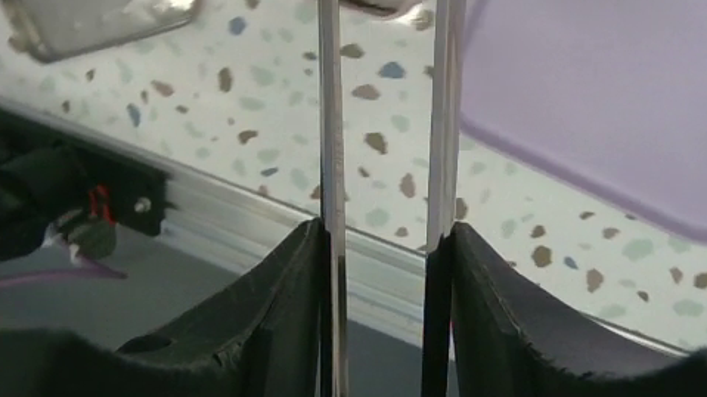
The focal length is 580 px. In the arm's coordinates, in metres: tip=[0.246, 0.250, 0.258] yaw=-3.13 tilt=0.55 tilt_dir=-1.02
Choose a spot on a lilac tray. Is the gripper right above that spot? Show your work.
Lilac tray: pixel (657, 56)
Going straight down, the gripper lands at: (510, 44)
Error right in the picture ~ 0.087 m
Error up in the picture ~ -0.002 m
Picture right, in the arm's axes = (cos(yaw), sin(yaw)) = (cos(-3.13), sin(-3.13)) = (-1.000, -0.012)
Picture up, in the arm's axes = (-sin(yaw), cos(yaw)) = (0.012, -1.000)
Move = error right * picture right + error up * picture up = 0.087 * (-1.000, -0.012) + (-0.002) * (0.012, -1.000) = (-0.087, 0.001) m
Goal = tip + move = (0.246, 0.250) + (-0.087, 0.001) = (0.159, 0.251) m
Length of the move = sqrt((-0.087)**2 + 0.001**2) = 0.087 m
Lined up (within 0.02 m)? 0.087 >= 0.02, so no
